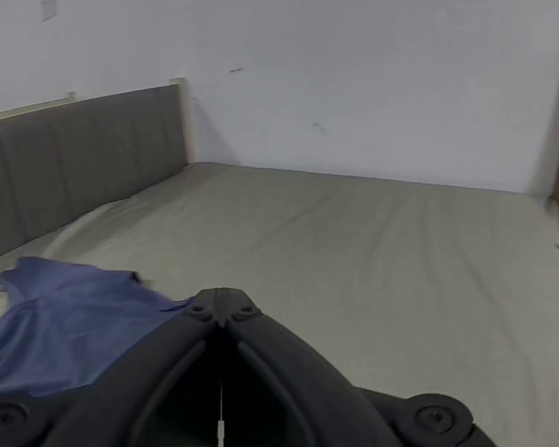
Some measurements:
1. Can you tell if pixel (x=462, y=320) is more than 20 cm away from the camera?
Yep
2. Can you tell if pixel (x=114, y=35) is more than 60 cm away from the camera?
Yep
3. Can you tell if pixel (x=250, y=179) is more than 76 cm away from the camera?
Yep
